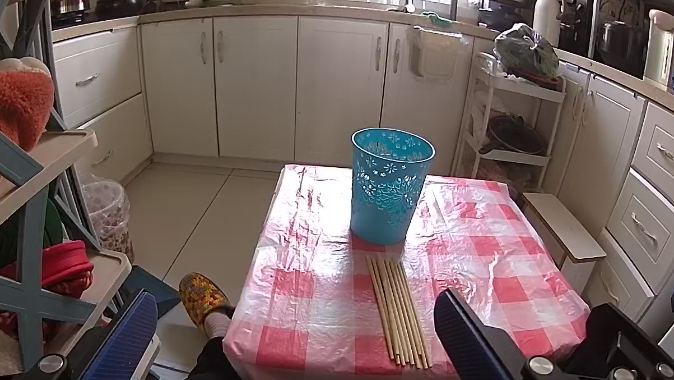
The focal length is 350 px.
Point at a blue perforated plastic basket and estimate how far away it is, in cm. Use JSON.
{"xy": [390, 162], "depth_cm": 46.3}
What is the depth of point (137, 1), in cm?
142.7
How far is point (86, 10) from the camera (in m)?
1.196
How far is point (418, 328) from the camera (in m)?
0.395
